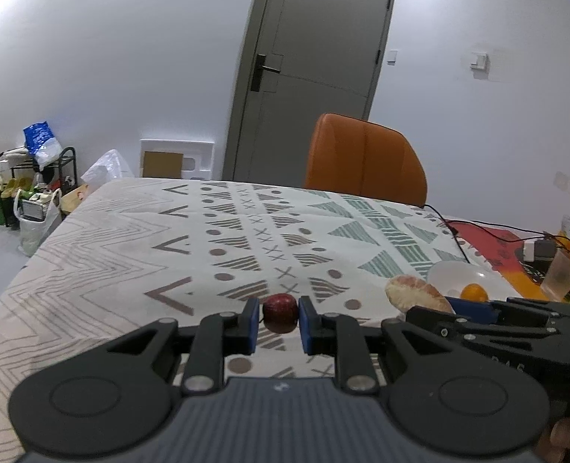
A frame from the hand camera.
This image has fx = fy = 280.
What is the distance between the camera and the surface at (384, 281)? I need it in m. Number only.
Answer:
0.313
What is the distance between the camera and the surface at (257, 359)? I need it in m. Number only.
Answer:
0.193
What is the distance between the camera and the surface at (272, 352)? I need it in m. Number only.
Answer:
0.202
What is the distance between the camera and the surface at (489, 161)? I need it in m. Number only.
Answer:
0.856
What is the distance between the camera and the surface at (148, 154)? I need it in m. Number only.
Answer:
1.444
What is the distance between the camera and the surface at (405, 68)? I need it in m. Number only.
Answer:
1.304
